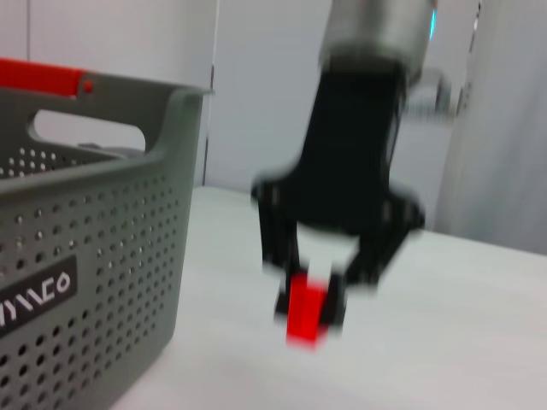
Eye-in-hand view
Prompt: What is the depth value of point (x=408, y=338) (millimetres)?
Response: 448 mm

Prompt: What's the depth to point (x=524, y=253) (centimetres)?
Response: 72.8 cm

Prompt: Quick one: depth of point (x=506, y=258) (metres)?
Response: 0.695 m

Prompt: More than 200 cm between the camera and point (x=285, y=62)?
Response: No

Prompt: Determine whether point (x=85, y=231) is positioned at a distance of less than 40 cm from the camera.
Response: Yes

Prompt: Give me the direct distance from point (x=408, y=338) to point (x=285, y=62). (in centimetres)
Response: 52.2 cm

